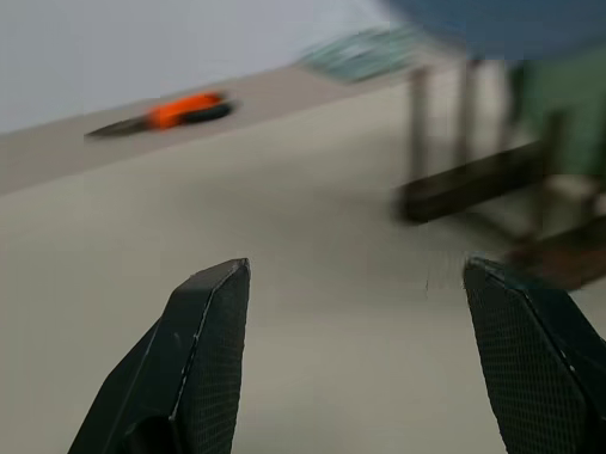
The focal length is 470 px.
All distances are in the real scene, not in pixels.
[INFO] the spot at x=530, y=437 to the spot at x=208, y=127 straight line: 47 cm
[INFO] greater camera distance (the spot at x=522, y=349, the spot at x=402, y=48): the spot at x=402, y=48
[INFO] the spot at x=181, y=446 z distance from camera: 6 cm
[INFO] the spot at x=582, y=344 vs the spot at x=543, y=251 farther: the spot at x=543, y=251
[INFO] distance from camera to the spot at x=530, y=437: 7 cm
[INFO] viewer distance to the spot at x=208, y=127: 50 cm
